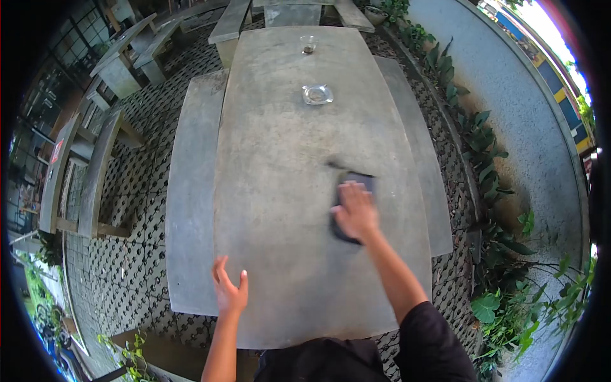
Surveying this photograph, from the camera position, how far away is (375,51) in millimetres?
1707

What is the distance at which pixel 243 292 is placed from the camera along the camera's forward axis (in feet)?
1.413

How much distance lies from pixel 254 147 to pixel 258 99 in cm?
21.0

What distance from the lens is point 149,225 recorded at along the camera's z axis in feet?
3.925

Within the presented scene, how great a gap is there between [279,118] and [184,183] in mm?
585

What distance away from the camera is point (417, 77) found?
1.641m

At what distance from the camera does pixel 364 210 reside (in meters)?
0.542

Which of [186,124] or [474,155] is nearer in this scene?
[186,124]

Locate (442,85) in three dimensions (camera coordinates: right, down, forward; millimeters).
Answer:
(1574, -1297, 1535)

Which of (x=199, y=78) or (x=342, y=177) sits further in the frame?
(x=199, y=78)

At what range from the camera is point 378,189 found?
1.911 ft

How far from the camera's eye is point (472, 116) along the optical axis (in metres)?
1.233

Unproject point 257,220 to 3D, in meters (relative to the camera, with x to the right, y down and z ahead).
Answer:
(-0.137, 0.061, 0.550)

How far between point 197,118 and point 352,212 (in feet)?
3.252

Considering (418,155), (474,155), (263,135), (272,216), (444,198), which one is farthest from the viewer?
(474,155)

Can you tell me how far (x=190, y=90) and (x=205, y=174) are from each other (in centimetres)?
66.7

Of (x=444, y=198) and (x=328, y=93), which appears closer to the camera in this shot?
(x=328, y=93)

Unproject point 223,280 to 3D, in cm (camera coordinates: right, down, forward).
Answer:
(-19.7, 19.6, 41.1)

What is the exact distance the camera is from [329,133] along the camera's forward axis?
62.7cm

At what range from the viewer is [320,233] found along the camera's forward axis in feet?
1.780

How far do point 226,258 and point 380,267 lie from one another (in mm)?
378

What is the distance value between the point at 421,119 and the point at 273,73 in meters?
0.893

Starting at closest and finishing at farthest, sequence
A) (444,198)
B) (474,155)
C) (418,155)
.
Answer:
(444,198)
(418,155)
(474,155)
